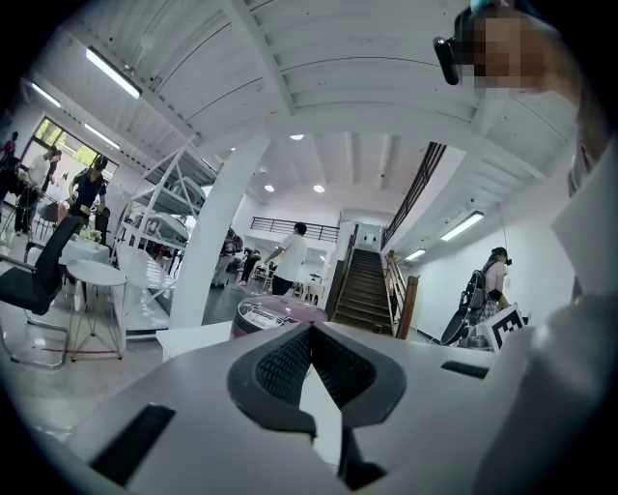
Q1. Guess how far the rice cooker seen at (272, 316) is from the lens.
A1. approximately 0.34 m

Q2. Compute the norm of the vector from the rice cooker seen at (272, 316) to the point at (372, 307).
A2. approximately 3.38 m

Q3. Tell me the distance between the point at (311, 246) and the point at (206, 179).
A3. approximately 6.01 m

